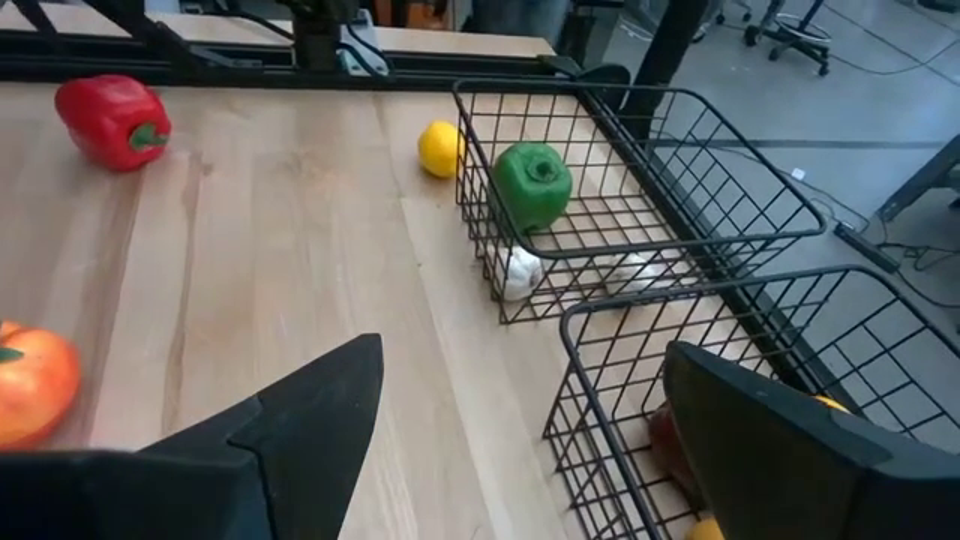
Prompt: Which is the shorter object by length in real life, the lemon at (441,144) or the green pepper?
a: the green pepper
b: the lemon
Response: b

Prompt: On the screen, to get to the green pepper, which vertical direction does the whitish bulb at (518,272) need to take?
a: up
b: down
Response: a

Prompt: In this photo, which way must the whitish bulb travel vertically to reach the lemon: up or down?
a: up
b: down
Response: a

